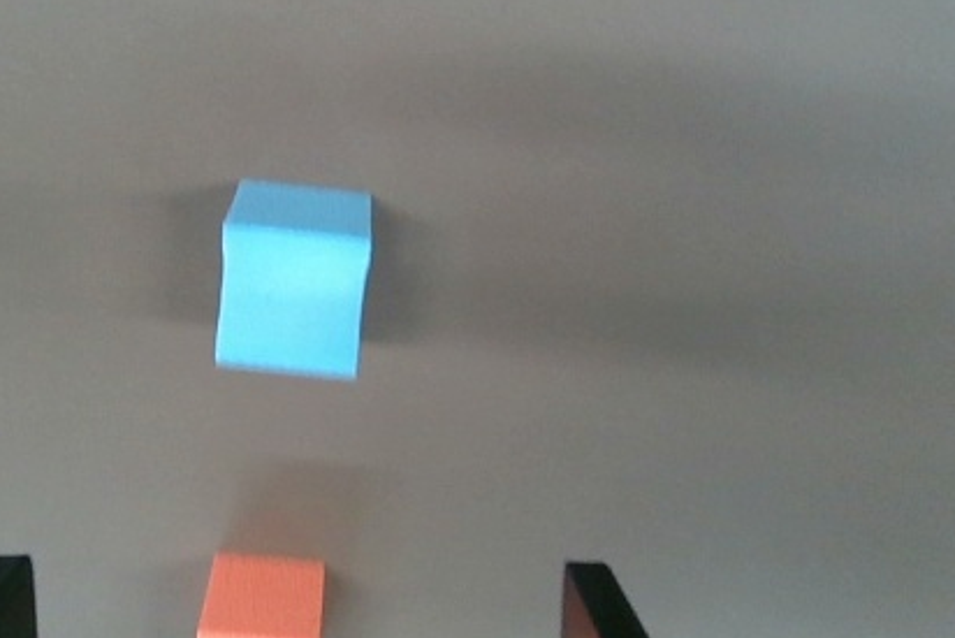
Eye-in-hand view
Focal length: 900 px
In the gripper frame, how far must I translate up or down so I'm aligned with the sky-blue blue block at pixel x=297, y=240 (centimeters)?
The TCP, moving up or down in the gripper's own frame to center on the sky-blue blue block at pixel x=297, y=240, needs to go 4.3 cm up.
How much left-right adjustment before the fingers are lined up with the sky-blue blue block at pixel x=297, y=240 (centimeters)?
Close to 1.5 cm to the left.
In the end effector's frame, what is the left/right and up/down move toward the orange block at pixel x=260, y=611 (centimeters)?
The in-plane displacement from the gripper axis to the orange block at pixel x=260, y=611 amounts to 4.1 cm to the left and 15.4 cm down.
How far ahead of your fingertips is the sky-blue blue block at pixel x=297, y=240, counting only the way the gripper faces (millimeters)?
The sky-blue blue block at pixel x=297, y=240 is 199 mm ahead.
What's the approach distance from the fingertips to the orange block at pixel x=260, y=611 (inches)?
Close to 10.8 in.
